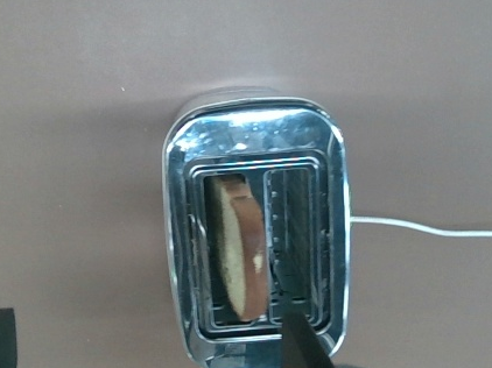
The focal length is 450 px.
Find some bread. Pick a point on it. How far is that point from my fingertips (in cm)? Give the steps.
Where the fingertips would meet: at (153, 322), depth ≈ 16.4 cm
Bread: at (236, 211), depth ≈ 33.8 cm
Ahead = object depth − fingertip depth = 33.8 − 16.4 = 17.4 cm
Right of the fingertips ≈ 5.0 cm
Down from the fingertips ≈ -2.0 cm
Straight-line distance = √(ahead² + right² + down²) = √(17.4² + 5.0² + (-2.0)²) = 18.2 cm
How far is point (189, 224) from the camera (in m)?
0.384
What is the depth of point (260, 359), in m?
0.405
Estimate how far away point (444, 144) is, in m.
0.549
